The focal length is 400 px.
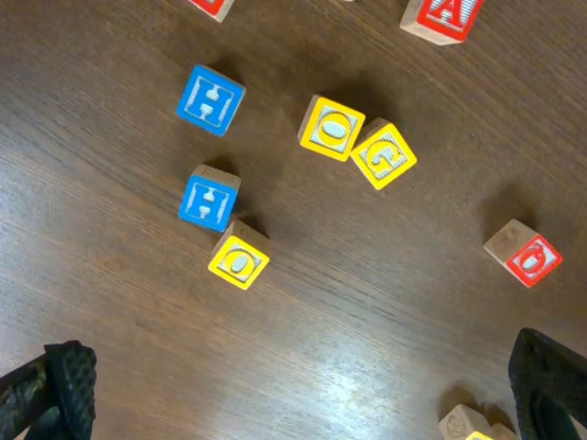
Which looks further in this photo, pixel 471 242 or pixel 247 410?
pixel 247 410

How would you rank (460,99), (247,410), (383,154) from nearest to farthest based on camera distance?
(383,154) < (460,99) < (247,410)

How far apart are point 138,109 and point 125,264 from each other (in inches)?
4.46

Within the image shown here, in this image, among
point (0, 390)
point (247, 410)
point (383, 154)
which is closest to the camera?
point (0, 390)

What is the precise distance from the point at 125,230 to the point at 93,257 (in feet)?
0.110

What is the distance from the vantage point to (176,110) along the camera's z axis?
0.241 m

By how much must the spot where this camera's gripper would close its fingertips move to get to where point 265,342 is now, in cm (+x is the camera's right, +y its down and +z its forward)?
(-2.1, 6.5, 22.5)

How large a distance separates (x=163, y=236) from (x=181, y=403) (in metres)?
0.157

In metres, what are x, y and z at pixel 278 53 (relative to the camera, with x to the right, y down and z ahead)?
(-0.009, -0.103, 0.246)

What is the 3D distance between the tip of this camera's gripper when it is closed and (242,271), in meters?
0.171

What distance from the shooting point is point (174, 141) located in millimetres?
261

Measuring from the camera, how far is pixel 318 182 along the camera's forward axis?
275 millimetres

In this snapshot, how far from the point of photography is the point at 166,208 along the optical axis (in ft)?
0.909

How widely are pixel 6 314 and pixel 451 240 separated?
34.4 centimetres

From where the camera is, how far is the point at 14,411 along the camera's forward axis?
6.7 centimetres

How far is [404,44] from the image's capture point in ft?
0.810

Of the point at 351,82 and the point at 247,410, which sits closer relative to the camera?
the point at 351,82

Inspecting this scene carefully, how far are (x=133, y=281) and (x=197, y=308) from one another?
0.169 feet

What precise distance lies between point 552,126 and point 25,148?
354 millimetres

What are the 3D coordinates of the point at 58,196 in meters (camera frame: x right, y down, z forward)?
(-0.162, -0.016, 0.271)

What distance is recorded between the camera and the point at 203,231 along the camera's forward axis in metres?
0.285

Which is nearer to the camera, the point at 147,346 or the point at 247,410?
the point at 147,346

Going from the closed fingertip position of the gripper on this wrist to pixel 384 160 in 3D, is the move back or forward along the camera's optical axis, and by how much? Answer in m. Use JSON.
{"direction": "forward", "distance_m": 0.144}

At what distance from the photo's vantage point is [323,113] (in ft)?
0.746

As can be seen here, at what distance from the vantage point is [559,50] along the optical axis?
0.828 feet

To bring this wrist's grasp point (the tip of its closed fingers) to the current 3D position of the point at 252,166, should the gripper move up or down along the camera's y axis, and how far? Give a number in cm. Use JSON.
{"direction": "up", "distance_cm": 7.0}

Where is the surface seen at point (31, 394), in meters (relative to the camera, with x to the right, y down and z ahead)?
(-0.048, 0.032, 0.072)
